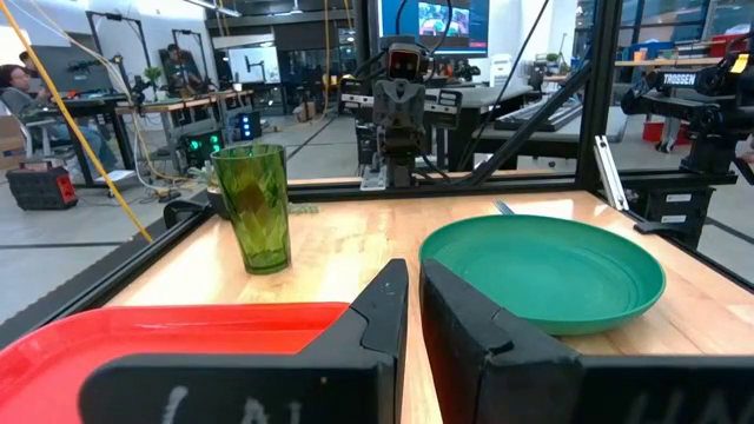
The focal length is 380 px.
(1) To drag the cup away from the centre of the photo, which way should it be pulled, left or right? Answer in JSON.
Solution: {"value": "left"}
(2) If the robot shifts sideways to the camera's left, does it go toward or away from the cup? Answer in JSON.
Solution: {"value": "toward"}
